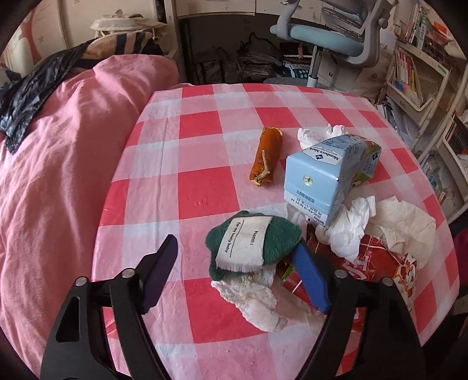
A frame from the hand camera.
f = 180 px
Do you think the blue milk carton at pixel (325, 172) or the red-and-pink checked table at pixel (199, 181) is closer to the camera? The blue milk carton
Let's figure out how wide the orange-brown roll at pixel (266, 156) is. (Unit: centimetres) 2.5 cm
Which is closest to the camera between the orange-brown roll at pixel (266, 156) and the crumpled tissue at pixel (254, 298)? The crumpled tissue
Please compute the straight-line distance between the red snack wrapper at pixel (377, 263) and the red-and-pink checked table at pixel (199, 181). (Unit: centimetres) 18.1 cm
